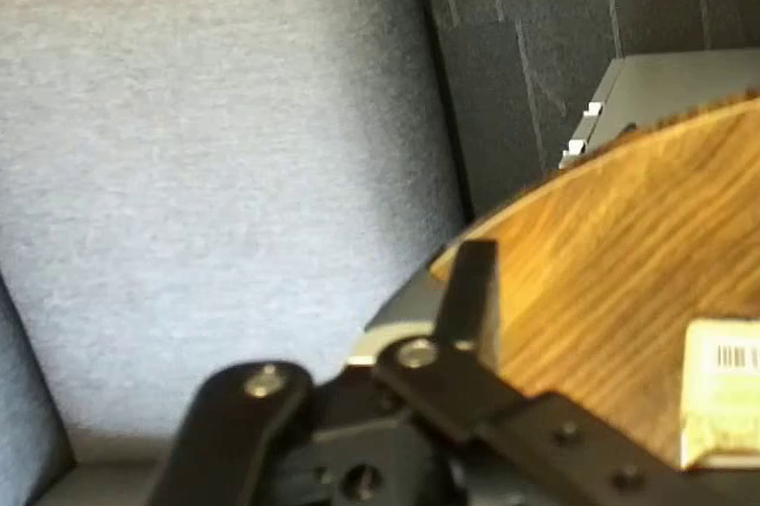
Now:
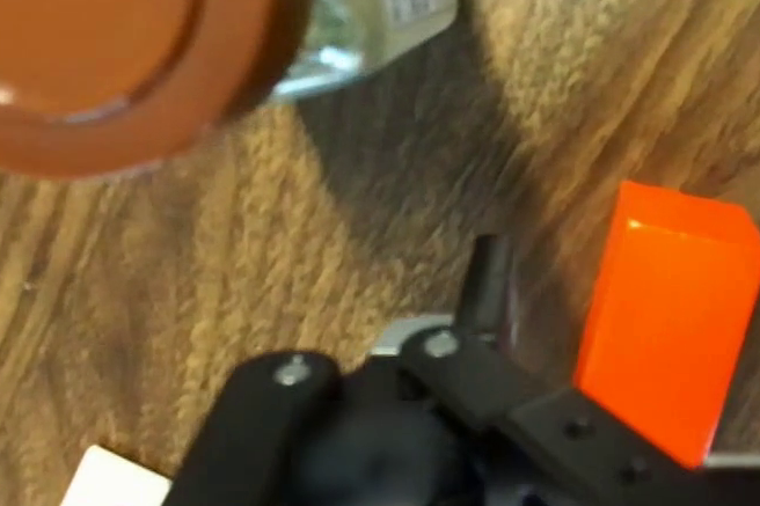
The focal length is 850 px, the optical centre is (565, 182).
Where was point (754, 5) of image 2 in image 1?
out of view
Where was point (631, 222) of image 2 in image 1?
out of view
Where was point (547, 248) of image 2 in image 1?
out of view
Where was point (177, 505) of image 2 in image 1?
on the gripper
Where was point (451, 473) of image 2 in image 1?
on the gripper
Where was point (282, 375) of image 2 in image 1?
on the gripper
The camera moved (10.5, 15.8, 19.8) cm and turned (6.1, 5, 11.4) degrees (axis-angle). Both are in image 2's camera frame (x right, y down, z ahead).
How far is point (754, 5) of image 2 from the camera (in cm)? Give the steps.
Same point in image 1: out of view, so can't triangulate
Depth by eye ≈ 18.1 cm
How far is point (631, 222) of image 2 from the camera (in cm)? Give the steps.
Same point in image 1: out of view, so can't triangulate
Depth by eye ≈ 16.2 cm
